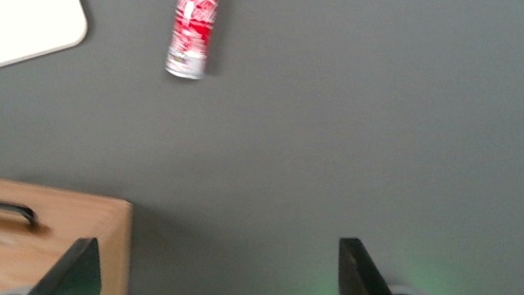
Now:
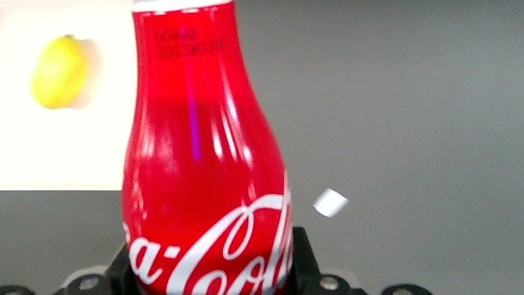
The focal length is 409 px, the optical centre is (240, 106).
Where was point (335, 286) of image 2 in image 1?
on the gripper
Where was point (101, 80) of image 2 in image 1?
out of view
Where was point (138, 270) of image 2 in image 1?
moved
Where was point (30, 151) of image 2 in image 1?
out of view
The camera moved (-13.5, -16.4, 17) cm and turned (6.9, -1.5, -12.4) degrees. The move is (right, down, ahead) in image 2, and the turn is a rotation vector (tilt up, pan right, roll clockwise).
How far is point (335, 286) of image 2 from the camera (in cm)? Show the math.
Match in image 1: it moves with the camera, so can't triangulate
Depth by eye: about 10.4 cm
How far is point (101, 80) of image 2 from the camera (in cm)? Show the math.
Match in image 1: out of view, so can't triangulate
Depth by eye: about 47.3 cm
